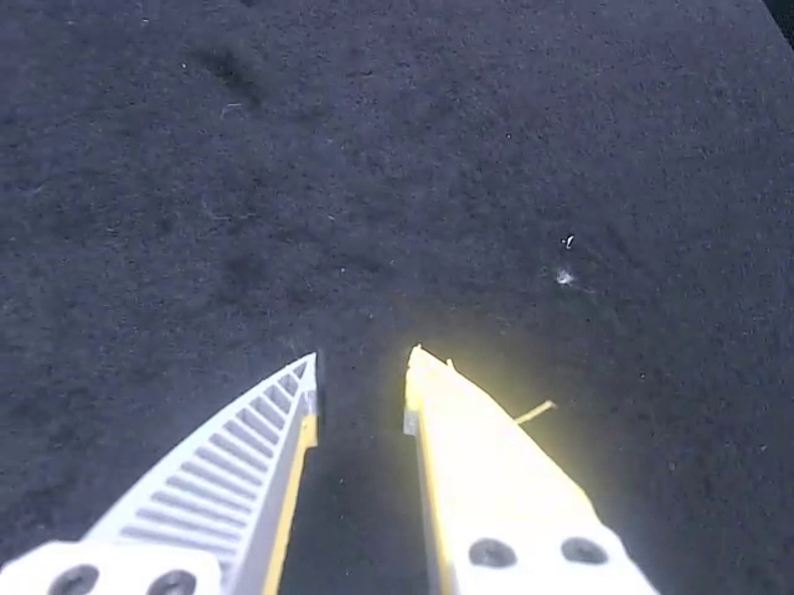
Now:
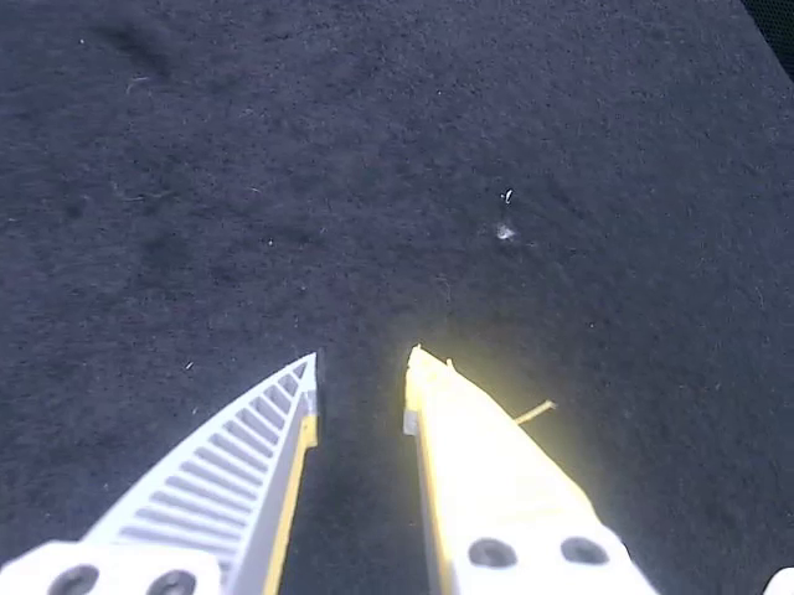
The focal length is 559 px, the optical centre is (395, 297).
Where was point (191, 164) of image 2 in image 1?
[275, 189]
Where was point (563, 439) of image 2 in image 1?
[610, 488]
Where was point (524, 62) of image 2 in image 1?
[590, 111]
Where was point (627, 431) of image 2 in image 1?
[672, 486]
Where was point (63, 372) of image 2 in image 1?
[145, 379]
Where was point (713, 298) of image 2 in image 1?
[763, 358]
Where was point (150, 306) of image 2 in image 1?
[229, 322]
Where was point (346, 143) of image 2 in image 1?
[418, 178]
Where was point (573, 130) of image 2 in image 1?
[634, 181]
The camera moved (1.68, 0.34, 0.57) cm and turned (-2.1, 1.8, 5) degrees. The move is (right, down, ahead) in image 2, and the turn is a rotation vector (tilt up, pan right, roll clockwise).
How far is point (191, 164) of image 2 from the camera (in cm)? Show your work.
In image 1: (275, 189)
Lens distortion: small
With the camera's turn undone = (275, 189) rotated by (2.1, -1.8, -5) degrees = (246, 179)
Parallax in x = 246 - 191 = 55 px
Pixels from centre = 246 - 395 = -149 px
Depth = (focal length * move right - pixels from centre * move ahead) / parallax = (559 * 1.68 - (-149) * 0.57) / 55 = (939.12 - (-84.93)) / 55 = 1024.05 / 55 = 18.6 cm
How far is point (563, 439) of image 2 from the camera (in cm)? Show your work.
In image 1: (610, 488)
Lens distortion: small
With the camera's turn undone = (610, 488) rotated by (2.1, -1.8, -5) degrees = (602, 445)
Parallax in x = 602 - 563 = 39 px
Pixels from centre = 602 - 395 = 207 px
Depth = (focal length * move right - pixels from centre * move ahead) / parallax = (559 * 1.68 - 207 * 0.57) / 39 = (939.12 - 117.99) / 39 = 821.13 / 39 = 21.1 cm
